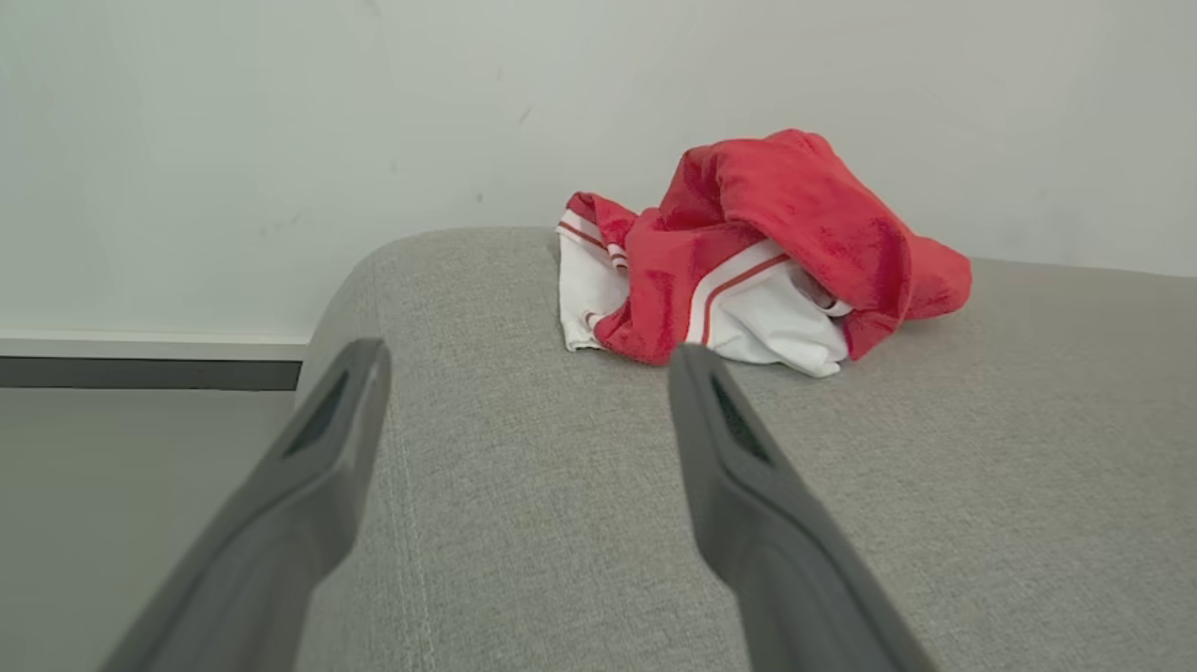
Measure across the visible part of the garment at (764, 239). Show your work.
Real size ~ 10.9 cm
Edge pixels: (764, 139), (764, 362)
Apparent size = 362 - 139 = 223 px
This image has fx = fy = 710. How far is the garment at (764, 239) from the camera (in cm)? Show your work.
Depth = focal length * real size / apparent size = 710 * 10.9 / 223 = 34.7 cm
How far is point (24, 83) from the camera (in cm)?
58.5
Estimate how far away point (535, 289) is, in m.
0.411
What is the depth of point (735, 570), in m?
0.082
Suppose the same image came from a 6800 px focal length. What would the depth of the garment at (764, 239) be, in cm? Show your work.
Depth = focal length * real size / apparent size = 6800 * 10.9 / 223 = 332.4 cm
